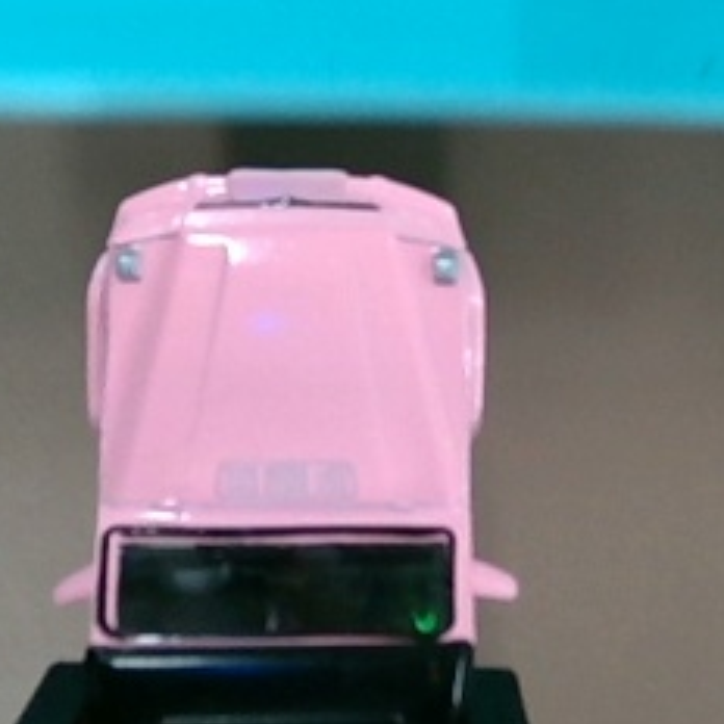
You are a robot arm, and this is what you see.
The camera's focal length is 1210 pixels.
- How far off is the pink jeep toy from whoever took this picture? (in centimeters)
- About 16 cm.
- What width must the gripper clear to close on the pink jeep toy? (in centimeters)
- About 5 cm.
